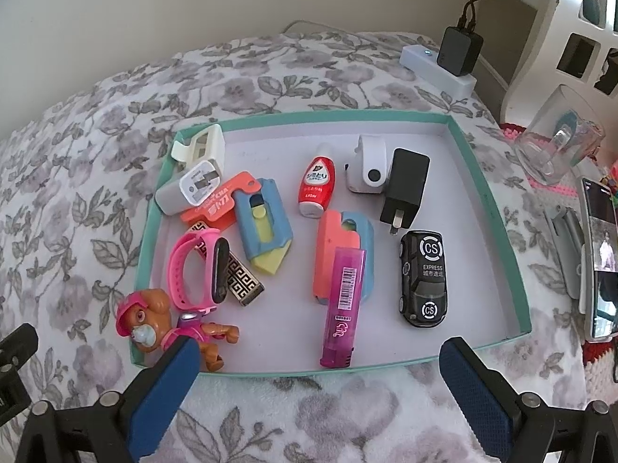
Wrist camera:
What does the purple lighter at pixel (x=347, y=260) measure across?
approximately 2.0 centimetres
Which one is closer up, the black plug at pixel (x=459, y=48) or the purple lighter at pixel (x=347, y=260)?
the purple lighter
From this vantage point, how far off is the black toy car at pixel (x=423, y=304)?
approximately 18.9 centimetres
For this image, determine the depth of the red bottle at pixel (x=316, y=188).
approximately 22.8 centimetres
